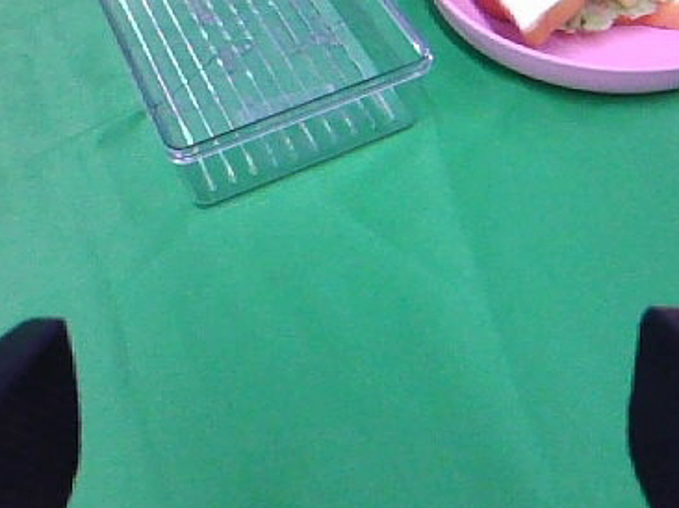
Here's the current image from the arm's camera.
depth to pixel (212,431): 0.383 meters.
lens-to-pixel (49,154) distance: 0.467 meters.
pixel (613,215) distance from viewpoint: 0.430 meters.
farther one between pixel (462,505) and pixel (637,75): Pixel (637,75).
